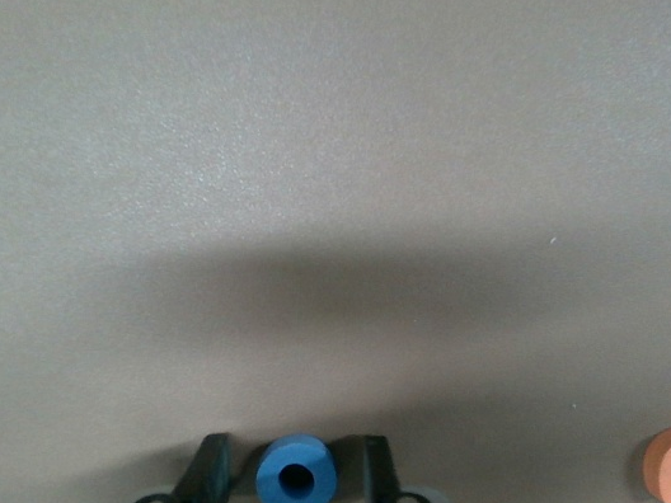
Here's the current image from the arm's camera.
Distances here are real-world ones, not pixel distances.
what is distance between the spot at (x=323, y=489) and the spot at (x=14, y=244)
The Euclidean distance from the spot at (x=323, y=489) to the spot at (x=14, y=244) measures 12.0 cm.
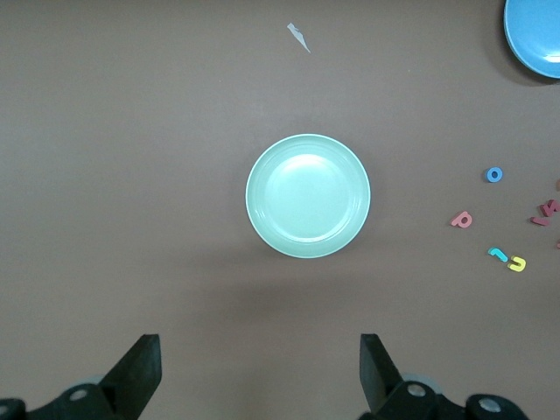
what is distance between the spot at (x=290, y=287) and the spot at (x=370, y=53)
The Euclidean distance from the spot at (x=290, y=287) to the spot at (x=370, y=53) measures 40.3 cm.
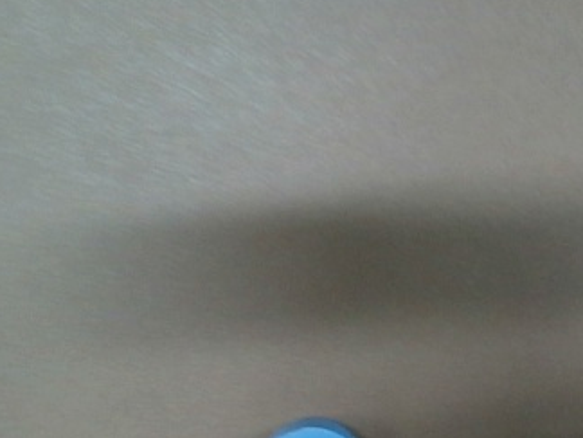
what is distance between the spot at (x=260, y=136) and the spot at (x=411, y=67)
The Euclidean distance from the spot at (x=260, y=136) to the spot at (x=411, y=67) measures 3.8 cm.
